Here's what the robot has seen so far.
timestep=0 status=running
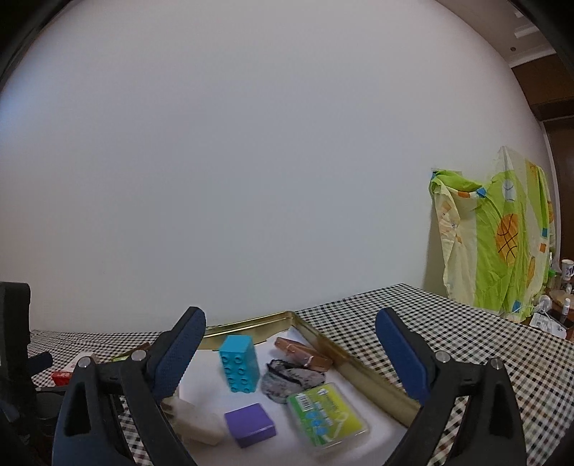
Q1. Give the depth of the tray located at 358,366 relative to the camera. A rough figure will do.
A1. approximately 0.20 meters

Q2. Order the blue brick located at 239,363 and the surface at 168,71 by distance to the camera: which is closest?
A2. the blue brick located at 239,363

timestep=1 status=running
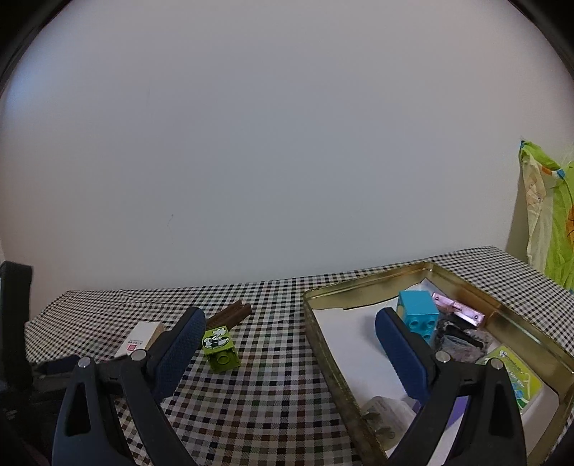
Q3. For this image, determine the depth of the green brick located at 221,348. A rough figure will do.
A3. approximately 0.19 meters

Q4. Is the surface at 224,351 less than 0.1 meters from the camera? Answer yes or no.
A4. no

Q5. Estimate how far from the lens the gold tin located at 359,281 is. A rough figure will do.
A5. approximately 0.26 meters

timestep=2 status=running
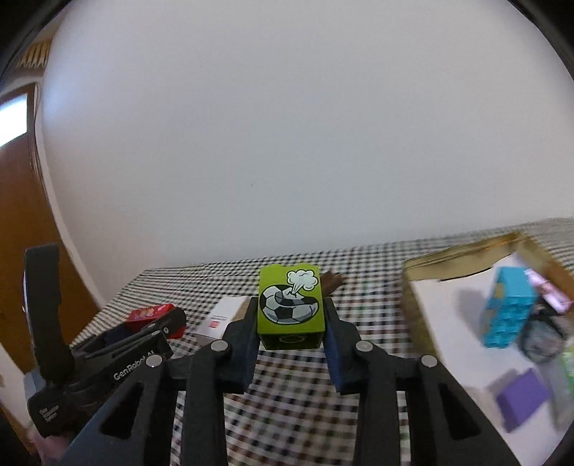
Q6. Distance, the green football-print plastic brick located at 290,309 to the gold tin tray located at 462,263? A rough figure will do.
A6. approximately 0.25 meters

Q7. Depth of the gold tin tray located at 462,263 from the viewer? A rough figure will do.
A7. approximately 0.21 meters

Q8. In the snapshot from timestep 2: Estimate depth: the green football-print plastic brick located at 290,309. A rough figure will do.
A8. approximately 0.10 meters

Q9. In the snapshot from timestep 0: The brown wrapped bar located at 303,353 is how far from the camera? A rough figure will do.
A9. approximately 0.24 meters

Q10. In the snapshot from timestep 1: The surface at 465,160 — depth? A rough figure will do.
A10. approximately 0.33 meters

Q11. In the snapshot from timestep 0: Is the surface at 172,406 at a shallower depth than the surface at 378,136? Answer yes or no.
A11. yes

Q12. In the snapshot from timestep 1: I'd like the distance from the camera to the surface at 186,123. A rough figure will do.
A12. approximately 0.31 meters

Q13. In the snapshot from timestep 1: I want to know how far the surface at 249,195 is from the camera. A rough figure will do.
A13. approximately 0.35 meters

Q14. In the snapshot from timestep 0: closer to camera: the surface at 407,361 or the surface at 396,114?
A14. the surface at 407,361

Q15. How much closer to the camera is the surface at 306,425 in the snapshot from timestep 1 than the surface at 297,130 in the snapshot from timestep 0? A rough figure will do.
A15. 0.29 meters

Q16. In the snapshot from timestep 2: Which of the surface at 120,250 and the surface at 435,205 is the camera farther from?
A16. the surface at 120,250

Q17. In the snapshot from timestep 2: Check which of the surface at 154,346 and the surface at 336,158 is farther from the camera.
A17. the surface at 336,158

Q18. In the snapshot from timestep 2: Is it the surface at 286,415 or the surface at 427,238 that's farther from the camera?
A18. the surface at 427,238

